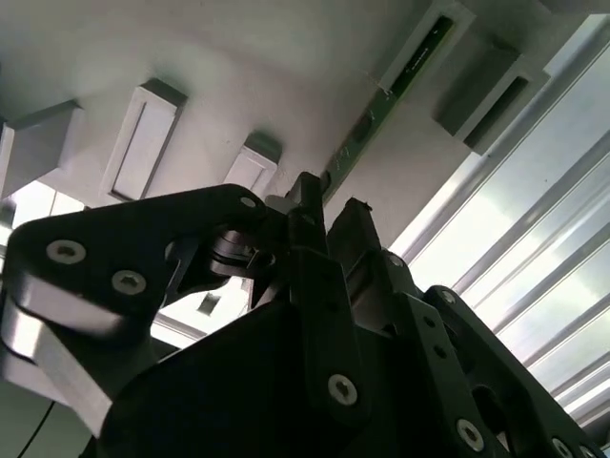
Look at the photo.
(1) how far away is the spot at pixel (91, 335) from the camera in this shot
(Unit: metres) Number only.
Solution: 0.066
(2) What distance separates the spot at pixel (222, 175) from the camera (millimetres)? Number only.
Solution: 178
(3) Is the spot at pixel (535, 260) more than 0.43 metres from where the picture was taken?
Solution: no
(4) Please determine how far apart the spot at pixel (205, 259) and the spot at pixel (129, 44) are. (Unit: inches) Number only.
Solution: 4.1
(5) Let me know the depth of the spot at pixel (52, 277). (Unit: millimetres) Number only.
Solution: 64
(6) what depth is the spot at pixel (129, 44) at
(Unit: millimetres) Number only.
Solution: 151
